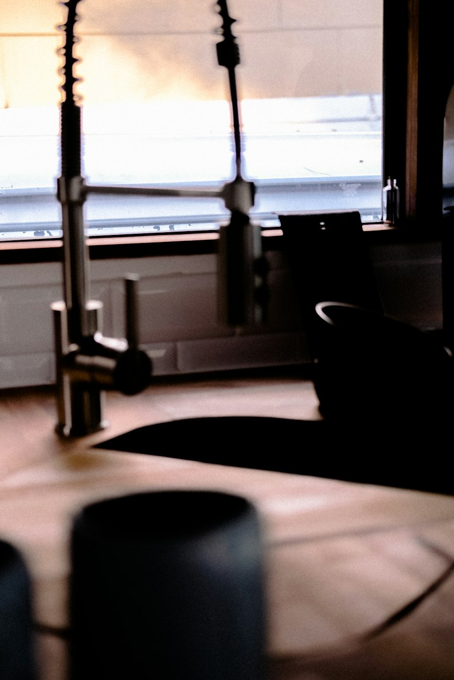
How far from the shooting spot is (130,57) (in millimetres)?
1637

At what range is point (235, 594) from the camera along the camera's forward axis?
0.34m

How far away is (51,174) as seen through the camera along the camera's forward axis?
167cm

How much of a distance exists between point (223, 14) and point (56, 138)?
887 mm

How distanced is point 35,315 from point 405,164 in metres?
0.85

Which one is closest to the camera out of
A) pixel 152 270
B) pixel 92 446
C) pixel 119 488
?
pixel 119 488

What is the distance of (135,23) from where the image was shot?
5.37 feet

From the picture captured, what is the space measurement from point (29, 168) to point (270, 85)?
511 millimetres

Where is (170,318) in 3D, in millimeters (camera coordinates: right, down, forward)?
(-110, -41, 1640)

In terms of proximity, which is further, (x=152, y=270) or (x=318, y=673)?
(x=152, y=270)

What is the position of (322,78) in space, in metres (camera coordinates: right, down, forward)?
(0.20, -0.54, 1.76)

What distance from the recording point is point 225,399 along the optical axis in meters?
1.34

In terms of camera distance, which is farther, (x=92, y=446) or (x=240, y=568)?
(x=92, y=446)

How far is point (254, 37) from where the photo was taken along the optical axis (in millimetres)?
1709

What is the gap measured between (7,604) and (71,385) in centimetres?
71

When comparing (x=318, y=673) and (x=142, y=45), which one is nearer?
(x=318, y=673)

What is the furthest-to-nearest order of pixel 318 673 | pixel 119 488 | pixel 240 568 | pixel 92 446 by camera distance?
1. pixel 92 446
2. pixel 119 488
3. pixel 318 673
4. pixel 240 568

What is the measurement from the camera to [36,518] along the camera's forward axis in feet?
2.32

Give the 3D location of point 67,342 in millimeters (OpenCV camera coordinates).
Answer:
(-177, 3, 940)

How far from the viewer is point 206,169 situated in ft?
5.77

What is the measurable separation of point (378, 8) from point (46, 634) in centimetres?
160

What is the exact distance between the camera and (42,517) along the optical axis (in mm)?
713

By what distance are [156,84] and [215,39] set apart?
0.15m
